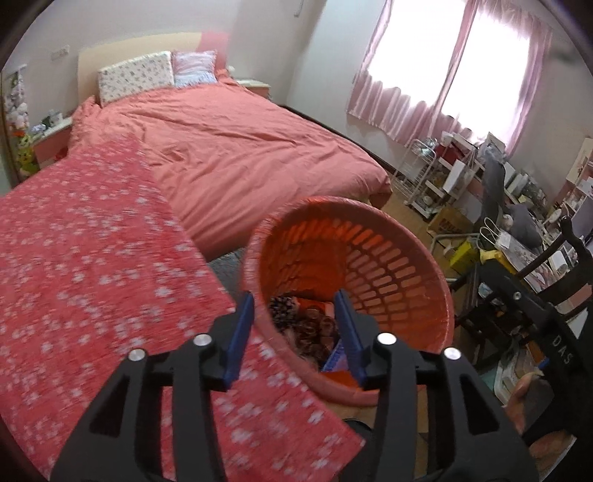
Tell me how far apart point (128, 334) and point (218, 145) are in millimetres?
867

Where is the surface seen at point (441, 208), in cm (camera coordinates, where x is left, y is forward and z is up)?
(-121.0, 159.9, 29.1)

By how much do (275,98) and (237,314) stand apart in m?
3.152

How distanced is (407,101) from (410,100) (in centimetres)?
3.5

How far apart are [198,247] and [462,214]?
5.890ft

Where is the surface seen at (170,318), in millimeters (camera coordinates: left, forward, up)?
(96, 150, -58)

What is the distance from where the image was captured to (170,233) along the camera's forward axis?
0.201 metres

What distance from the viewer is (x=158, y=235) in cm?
19.6

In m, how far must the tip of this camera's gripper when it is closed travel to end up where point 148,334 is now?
0.115

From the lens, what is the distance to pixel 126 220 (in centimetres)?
19.5

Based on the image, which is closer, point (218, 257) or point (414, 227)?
point (218, 257)

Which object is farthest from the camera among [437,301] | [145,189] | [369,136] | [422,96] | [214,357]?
[369,136]

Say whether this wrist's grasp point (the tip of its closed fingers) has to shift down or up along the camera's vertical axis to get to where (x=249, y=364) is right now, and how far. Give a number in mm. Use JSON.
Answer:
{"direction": "down", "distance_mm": 52}

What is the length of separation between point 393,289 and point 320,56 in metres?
2.896

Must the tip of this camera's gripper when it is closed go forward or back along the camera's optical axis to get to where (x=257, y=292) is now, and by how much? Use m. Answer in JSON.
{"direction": "forward", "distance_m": 0.062}

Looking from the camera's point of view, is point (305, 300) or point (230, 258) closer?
point (305, 300)

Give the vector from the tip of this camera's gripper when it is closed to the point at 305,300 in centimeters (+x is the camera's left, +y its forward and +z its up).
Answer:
(-2.0, 30.9, -7.9)

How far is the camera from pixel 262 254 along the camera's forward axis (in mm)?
229

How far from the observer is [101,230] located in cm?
17.7

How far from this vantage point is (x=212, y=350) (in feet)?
0.236

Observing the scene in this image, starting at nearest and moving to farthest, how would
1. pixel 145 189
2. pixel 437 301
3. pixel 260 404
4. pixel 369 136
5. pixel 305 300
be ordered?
1. pixel 260 404
2. pixel 145 189
3. pixel 437 301
4. pixel 305 300
5. pixel 369 136

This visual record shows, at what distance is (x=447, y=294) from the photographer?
0.250 metres

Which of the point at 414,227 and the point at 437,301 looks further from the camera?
the point at 414,227

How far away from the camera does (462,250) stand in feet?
4.428

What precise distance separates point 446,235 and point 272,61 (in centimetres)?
262.8

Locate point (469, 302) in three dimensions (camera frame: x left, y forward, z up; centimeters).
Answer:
(-77.3, 77.2, -26.5)

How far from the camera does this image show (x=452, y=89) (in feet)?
4.235
